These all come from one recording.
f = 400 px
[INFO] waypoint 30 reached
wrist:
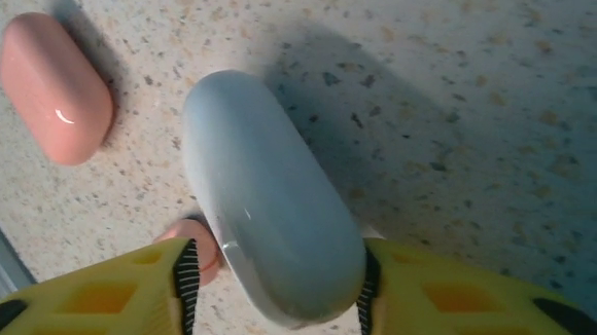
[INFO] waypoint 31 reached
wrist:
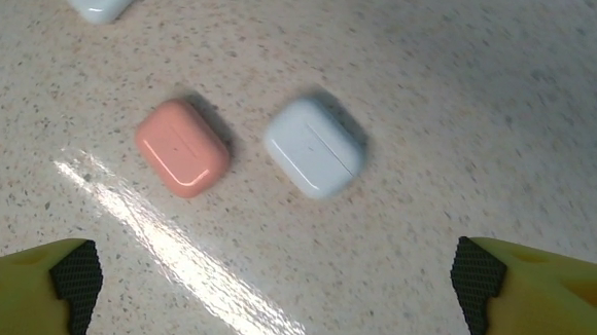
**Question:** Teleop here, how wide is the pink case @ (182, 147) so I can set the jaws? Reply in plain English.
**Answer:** To grasp the pink case @ (182, 147), the gripper must open about 2.3 inches.

